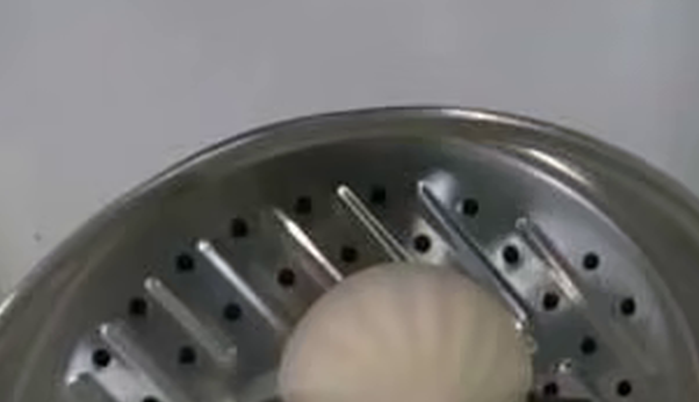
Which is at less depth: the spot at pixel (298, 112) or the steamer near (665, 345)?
The steamer near (665, 345)
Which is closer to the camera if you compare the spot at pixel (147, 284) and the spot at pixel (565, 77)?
The spot at pixel (147, 284)
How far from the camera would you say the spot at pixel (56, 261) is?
About 20.2 cm
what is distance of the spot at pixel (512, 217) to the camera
About 29.3 cm
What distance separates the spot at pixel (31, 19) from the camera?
About 41.0 cm
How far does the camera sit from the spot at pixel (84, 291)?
About 27.2 cm
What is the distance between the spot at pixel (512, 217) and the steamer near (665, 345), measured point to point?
About 8.3 cm
